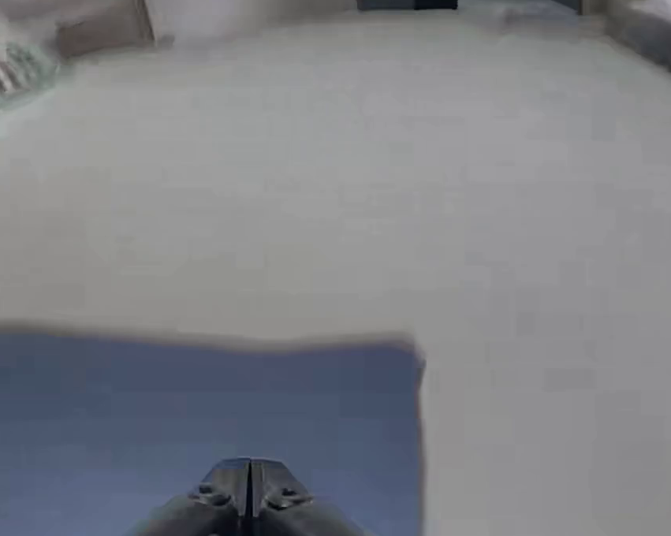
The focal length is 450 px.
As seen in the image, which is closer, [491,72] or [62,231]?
[62,231]

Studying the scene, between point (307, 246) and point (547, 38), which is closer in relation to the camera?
point (307, 246)

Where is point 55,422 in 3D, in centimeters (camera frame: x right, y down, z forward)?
(-13.0, 7.4, 17.5)

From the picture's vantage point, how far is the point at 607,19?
0.80 metres

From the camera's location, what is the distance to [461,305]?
0.22 m

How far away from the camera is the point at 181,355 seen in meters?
0.21

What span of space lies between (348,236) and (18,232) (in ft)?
0.93

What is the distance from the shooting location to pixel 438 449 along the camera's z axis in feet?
0.53

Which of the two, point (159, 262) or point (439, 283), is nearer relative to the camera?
point (439, 283)

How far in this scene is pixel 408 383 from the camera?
0.615 feet

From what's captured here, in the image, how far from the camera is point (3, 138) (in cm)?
56.7

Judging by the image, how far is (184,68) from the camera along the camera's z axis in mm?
716

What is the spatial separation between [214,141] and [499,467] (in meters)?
0.38

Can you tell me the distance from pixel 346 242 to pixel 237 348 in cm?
9.7

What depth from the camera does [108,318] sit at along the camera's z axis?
0.755ft

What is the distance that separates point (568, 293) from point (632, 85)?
0.48 m

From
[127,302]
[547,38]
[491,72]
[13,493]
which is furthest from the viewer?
[547,38]

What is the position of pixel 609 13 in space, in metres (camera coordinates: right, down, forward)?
(0.683, -0.598, 0.849)

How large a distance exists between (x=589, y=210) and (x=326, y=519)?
0.28m

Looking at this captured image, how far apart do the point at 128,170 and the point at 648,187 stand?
457 mm

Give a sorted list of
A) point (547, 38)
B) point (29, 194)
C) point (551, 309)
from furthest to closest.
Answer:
1. point (547, 38)
2. point (29, 194)
3. point (551, 309)

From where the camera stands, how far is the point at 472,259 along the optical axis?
250mm

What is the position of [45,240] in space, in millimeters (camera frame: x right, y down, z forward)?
(-228, -22, 304)
